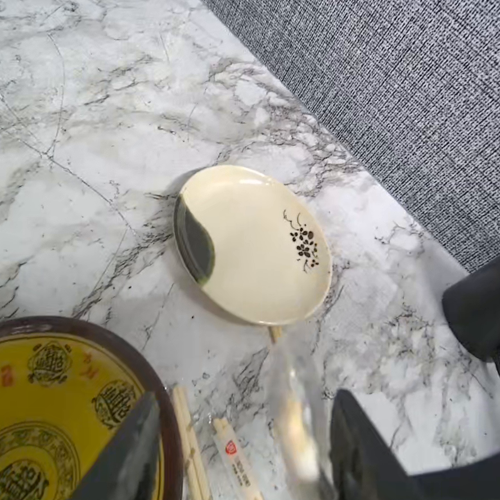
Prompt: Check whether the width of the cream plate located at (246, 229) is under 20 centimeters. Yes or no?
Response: yes

